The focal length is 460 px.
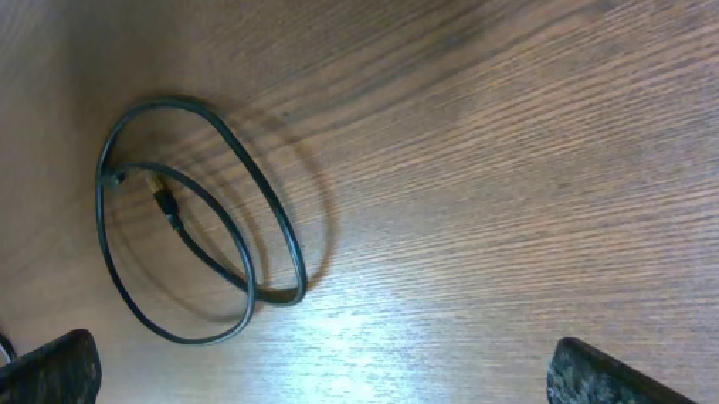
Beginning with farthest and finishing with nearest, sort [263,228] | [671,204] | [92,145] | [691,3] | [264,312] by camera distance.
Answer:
1. [92,145]
2. [264,312]
3. [263,228]
4. [671,204]
5. [691,3]

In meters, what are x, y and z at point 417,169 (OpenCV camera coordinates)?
(0.026, -0.015, 0.208)

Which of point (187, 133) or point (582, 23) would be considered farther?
point (187, 133)

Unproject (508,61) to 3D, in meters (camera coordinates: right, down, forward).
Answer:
(0.055, -0.052, 0.172)

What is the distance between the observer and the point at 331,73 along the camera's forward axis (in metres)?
0.211

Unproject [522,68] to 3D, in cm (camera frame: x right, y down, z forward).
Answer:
(5.9, -4.9, 17.1)

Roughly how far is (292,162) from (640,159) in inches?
6.06

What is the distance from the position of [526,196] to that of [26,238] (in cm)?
51.6

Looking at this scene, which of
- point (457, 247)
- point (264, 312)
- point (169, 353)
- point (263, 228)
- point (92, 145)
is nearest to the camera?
point (457, 247)

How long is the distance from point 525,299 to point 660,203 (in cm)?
6.6

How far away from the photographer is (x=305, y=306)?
280mm

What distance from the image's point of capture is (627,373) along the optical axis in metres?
0.079

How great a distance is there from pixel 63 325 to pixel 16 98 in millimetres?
269

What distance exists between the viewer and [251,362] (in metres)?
0.333

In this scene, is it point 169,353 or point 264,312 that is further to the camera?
point 169,353

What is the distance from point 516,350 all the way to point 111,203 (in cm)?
30.9

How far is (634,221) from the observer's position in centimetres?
17.3

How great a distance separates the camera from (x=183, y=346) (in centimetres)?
37.5

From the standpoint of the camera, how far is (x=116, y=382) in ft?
1.576

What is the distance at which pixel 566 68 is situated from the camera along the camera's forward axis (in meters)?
0.164

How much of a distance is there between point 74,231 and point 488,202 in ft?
1.248

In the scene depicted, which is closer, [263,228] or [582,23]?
[582,23]

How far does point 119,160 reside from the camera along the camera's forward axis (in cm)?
32.6
